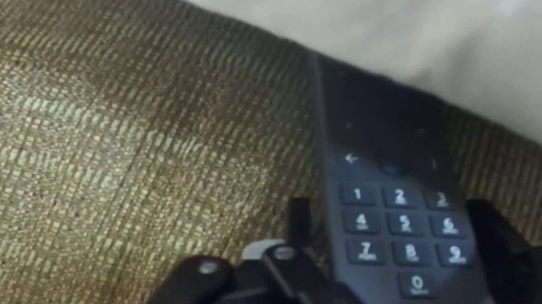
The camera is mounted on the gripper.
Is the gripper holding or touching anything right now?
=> Its dark fingers seem to be on either side of the black device, but it isn't clear whether they are touching it.
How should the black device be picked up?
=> Gently by its sides, without pressing any buttons.
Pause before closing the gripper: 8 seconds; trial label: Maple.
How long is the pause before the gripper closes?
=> The pause is 8 seconds.
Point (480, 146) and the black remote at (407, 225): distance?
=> 2.5 inches
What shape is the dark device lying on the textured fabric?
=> It has a long, rectangular shape.
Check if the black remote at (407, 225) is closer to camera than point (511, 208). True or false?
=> true
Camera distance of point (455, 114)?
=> 7.2 inches
